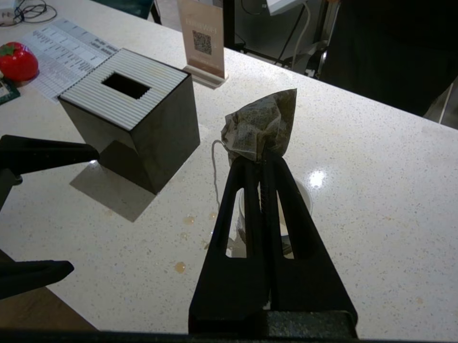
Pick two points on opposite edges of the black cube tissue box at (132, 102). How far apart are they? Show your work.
Real size ≈ 19.5 cm
Edge pixels: (102, 63), (180, 166)
Apparent size = √((180 − 102)² + (166 − 63)²) = 129 px
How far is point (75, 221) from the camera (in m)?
0.480
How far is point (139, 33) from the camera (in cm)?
77.1
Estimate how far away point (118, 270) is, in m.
0.433
